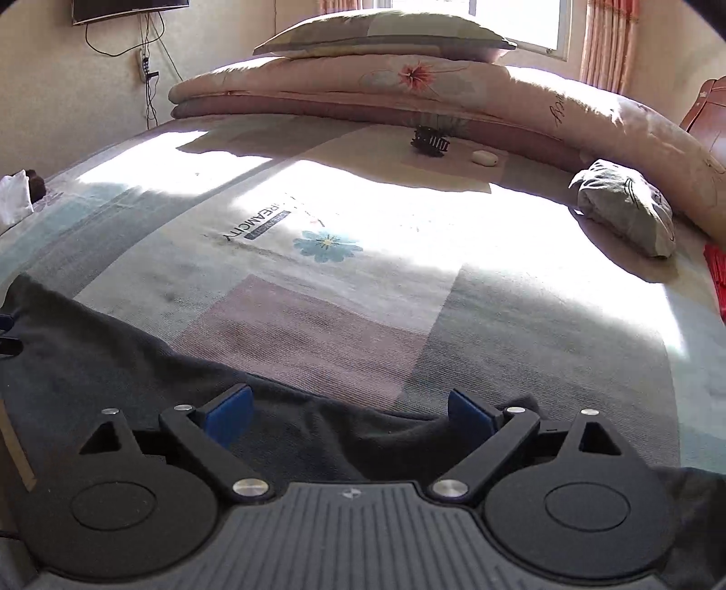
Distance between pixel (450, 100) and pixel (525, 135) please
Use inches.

7.2 in

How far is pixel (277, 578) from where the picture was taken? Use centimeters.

3.6 cm

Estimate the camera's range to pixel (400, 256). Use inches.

13.0 in

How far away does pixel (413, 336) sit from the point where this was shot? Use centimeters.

25.3 cm

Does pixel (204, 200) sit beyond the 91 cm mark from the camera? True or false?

false

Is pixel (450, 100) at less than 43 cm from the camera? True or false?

false

